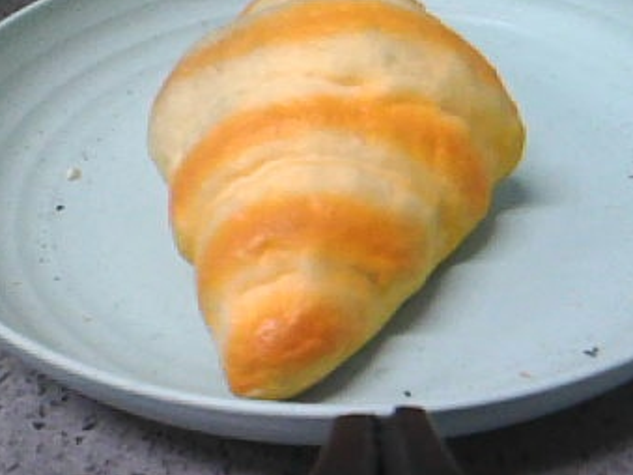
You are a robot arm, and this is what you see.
(1) How far away does the bread near (327,167) sit from the point where this was shot?
Solution: 178 millimeters.
(2) Where along the depth axis is point (122,468), counting from the camera?
Solution: 172 millimeters.
(3) what is distance of point (316,64) to the camera
Solution: 188 millimeters.
(4) Would point (333,85) be more than 100 millimeters from the camera in this shot? Write 1 for yes and 0 for no.
Solution: 1
(5) What's the depth to point (277,399)?
Solution: 173 millimeters.
(6) I'd like the distance from the camera to point (299,229).
Solution: 173 millimeters.
